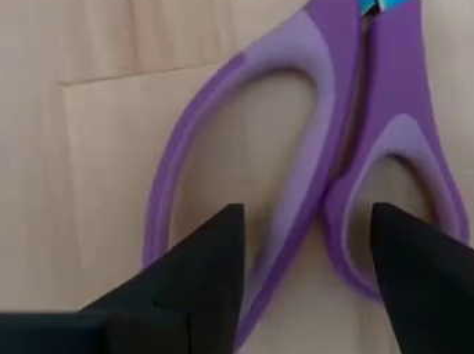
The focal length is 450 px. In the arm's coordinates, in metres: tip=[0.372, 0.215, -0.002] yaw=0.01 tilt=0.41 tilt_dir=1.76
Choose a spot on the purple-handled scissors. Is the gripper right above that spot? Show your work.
Purple-handled scissors: pixel (302, 181)
Spot straight below the gripper: (308, 220)
Gap right in the picture ≈ -0.001 m
Gap up in the picture ≈ 0.009 m
Picture right, in the arm's axes = (cos(yaw), sin(yaw)) = (cos(0.01), sin(0.01)) = (1.000, 0.010)
Picture up, in the arm's axes = (-sin(yaw), cos(yaw)) = (-0.010, 1.000)
Move = gap right × picture right + gap up × picture up = -0.001 × (1.000, 0.010) + 0.009 × (-0.010, 1.000) = (-0.001, 0.009) m
New position = tip + move = (0.372, 0.215) + (-0.001, 0.009) = (0.371, 0.224) m
Distance to move = √((-0.001)² + 0.009²) = 0.009 m
Lined up (within 0.02 m)? 0.009 < 0.02, so yes
